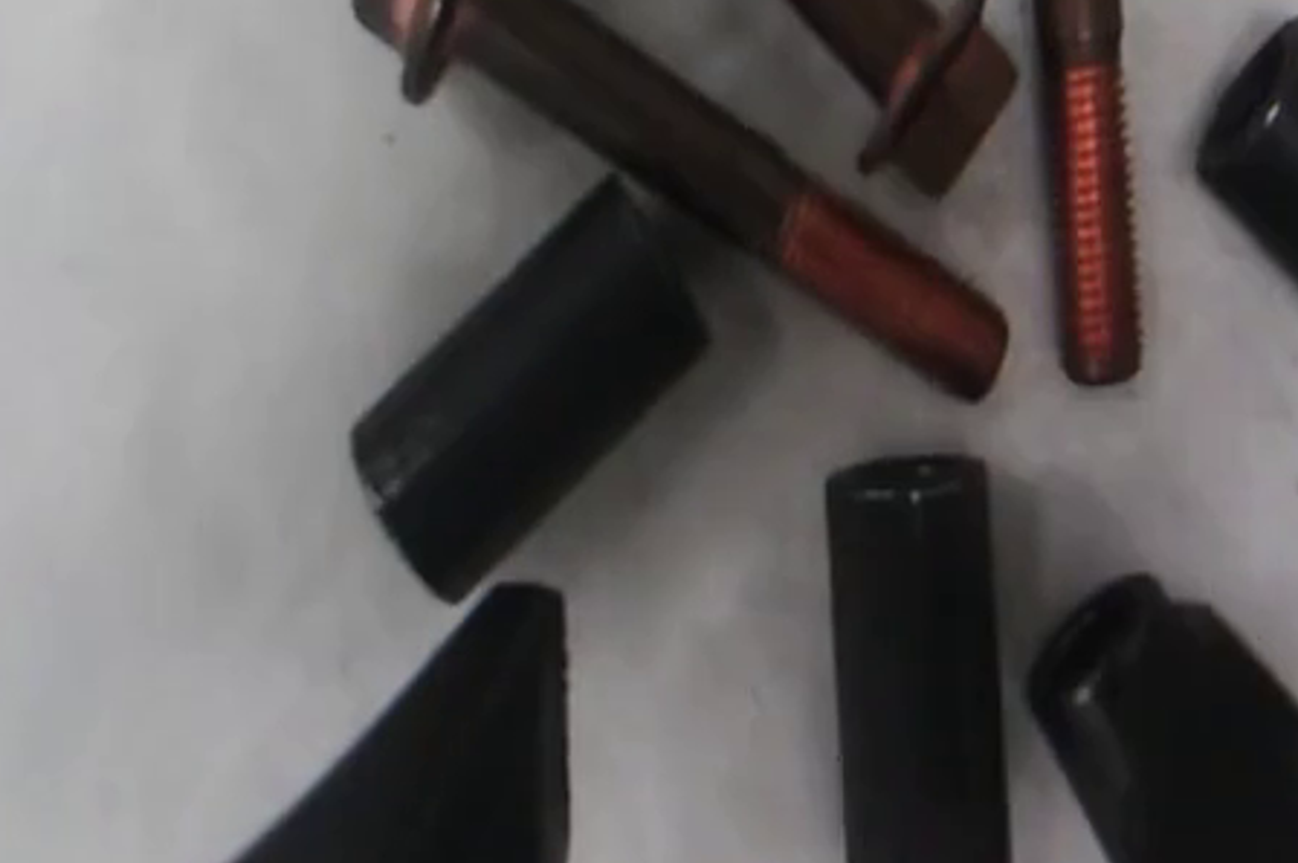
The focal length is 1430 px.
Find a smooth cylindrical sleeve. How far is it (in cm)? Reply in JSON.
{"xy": [922, 687], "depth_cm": 13.3}
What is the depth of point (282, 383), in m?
0.141
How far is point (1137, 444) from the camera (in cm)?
15.2
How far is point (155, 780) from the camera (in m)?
0.143
